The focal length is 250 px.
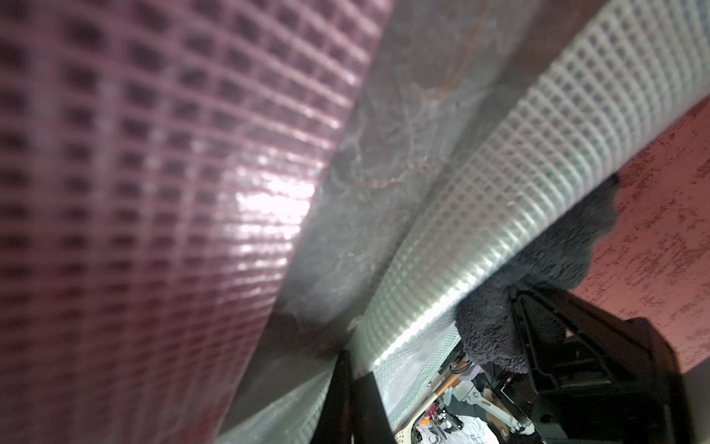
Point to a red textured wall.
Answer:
[660,211]

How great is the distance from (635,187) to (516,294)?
1.836 feet

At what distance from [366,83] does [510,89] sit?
0.100 ft

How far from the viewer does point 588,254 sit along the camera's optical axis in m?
0.15

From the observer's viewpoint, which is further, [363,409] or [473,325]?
[473,325]

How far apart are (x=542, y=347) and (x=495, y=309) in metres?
0.04

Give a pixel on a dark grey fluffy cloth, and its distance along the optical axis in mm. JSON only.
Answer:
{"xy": [538, 276], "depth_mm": 169}

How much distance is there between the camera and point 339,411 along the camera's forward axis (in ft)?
0.21

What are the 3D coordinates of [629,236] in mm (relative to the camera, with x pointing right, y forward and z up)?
(575, 515, -32)

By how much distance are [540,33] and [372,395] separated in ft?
0.29

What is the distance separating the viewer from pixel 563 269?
0.16 meters

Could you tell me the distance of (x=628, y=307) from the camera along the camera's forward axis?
0.53 metres

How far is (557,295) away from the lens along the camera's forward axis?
0.17 m

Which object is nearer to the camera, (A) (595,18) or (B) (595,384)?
(A) (595,18)

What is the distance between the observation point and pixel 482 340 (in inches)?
7.60

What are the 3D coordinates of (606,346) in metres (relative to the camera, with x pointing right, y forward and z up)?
(0.152, 0.148, -0.071)

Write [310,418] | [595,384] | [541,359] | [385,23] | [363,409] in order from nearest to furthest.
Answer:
[385,23] → [363,409] → [310,418] → [595,384] → [541,359]

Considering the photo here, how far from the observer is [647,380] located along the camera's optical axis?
137mm

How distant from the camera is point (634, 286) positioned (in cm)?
52.0
